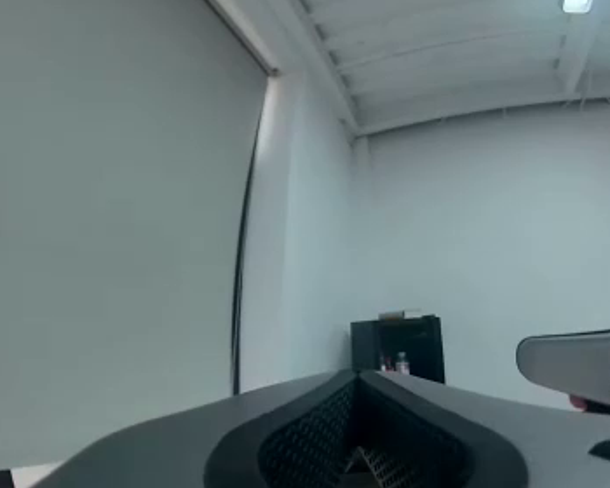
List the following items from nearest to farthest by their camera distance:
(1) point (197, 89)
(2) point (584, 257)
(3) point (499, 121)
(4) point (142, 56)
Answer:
(4) point (142, 56)
(1) point (197, 89)
(2) point (584, 257)
(3) point (499, 121)

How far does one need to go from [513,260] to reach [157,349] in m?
2.136

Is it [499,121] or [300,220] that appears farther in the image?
[499,121]

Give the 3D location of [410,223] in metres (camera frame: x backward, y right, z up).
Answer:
(-1.969, 0.834, 0.160)

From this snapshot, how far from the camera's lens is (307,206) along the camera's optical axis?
143.5 cm

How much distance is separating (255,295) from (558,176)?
2.340m

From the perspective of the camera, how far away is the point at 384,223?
207.5 cm

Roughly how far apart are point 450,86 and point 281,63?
142.9 cm

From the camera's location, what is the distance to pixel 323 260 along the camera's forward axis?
1546 millimetres

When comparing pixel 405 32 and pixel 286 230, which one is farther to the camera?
pixel 405 32

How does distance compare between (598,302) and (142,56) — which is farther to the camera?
(598,302)

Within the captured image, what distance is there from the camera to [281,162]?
135.4 cm

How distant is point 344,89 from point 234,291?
176.9 cm

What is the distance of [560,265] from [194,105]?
245.7cm

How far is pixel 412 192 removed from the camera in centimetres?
202.5

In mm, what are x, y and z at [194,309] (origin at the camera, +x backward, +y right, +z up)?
(-1047, -452, -262)

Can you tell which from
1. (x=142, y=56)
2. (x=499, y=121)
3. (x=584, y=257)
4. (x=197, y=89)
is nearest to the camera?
(x=142, y=56)

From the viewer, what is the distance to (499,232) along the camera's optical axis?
1.618 m

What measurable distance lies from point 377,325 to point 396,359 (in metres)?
0.259

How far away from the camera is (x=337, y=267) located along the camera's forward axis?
170.7cm

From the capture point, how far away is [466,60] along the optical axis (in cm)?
153.0

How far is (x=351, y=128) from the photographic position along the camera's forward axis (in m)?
2.228

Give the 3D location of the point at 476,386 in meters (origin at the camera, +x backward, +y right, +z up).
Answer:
(-1.452, 1.151, -1.017)
